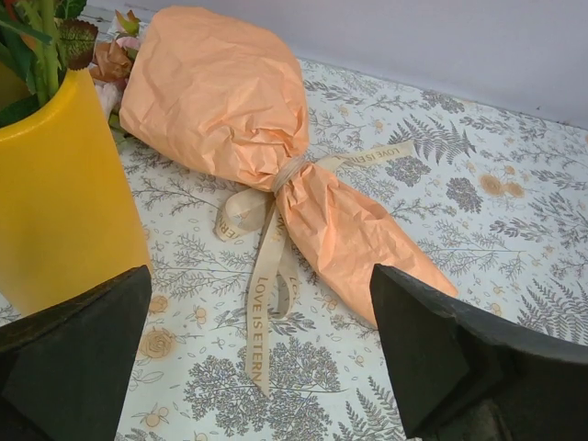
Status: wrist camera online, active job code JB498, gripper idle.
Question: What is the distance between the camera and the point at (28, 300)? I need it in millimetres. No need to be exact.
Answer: 252 mm.

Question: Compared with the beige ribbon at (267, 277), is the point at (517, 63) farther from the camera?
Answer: Yes.

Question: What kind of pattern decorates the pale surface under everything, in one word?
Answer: Floral

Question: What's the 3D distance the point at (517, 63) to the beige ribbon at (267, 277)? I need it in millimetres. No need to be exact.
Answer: 553 mm.

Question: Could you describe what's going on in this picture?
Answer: A bouquet wrapped in peach paper and tied with a ribbon lies on a light surface. A yellow container with green leaves stands at the left, and two dark gripper fingers reach in from the bottom.

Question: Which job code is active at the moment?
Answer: The active job code is JB498.

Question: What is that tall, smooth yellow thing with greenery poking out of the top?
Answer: It looks like a vase holding leafy plants.

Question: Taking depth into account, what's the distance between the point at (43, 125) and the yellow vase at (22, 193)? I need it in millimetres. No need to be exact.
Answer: 36 mm.

